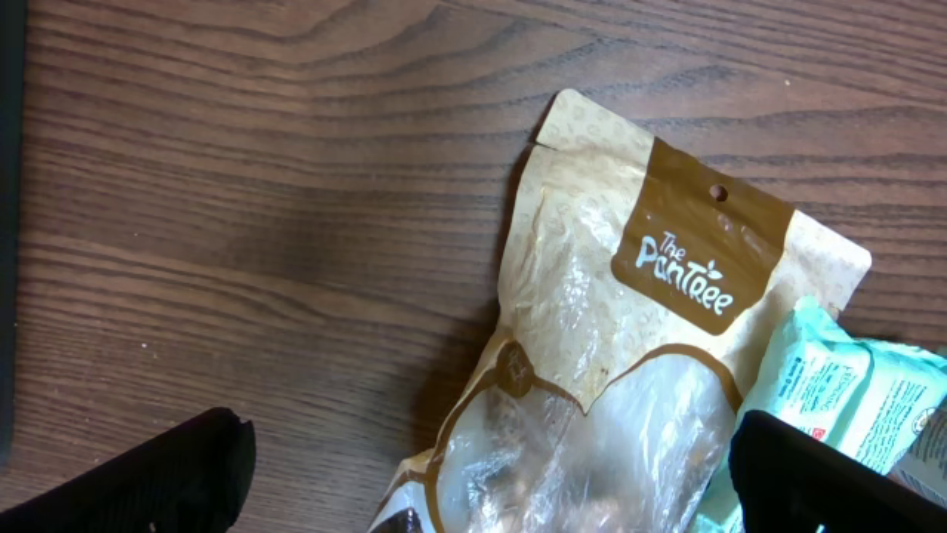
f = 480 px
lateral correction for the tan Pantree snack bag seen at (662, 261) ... Right.
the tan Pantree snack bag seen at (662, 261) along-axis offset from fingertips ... 9.4 cm.
